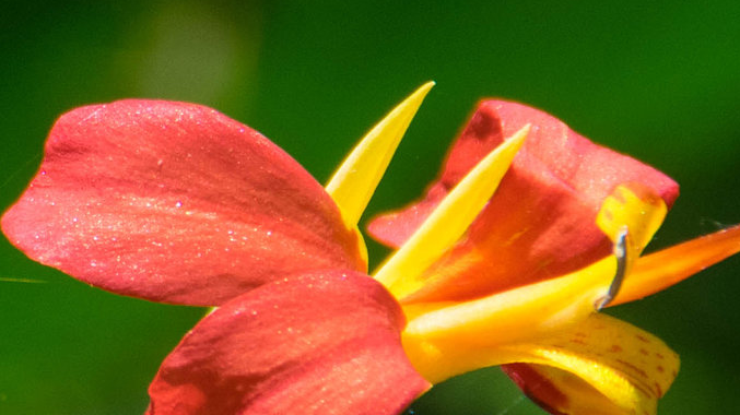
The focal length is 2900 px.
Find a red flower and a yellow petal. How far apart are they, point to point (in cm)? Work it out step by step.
Red flower: at (326, 304), depth ≈ 15.6 cm
Yellow petal: at (503, 321), depth ≈ 16.6 cm
Difference across the image ≈ 1.1 cm
Depth difference = 16.6 - 15.6 = 1.0 cm
Distance = √(difference across the image² + depth difference²) = √(1.1² + 1.0²) = 1.5 cm
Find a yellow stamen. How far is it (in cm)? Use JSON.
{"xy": [449, 221], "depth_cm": 16.7}
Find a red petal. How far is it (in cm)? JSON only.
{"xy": [174, 205], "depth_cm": 15.6}
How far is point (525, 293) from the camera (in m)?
0.166
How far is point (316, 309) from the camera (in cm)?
15.5
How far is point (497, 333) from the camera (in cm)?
16.6
